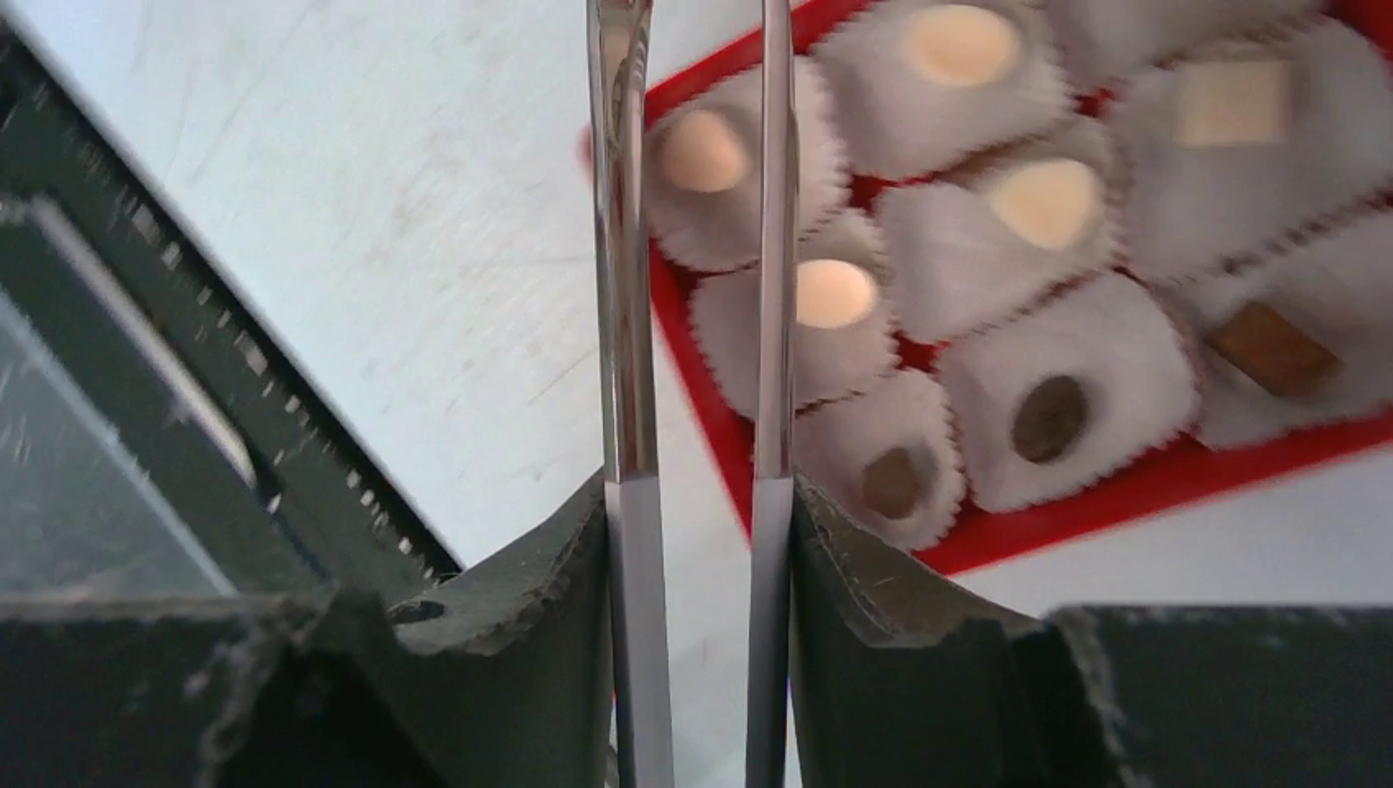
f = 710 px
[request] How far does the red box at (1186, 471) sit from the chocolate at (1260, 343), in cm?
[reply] ~5.3 cm
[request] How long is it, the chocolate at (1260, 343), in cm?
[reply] ~3.6 cm
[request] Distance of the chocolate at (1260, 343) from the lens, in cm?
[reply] ~24.8 cm
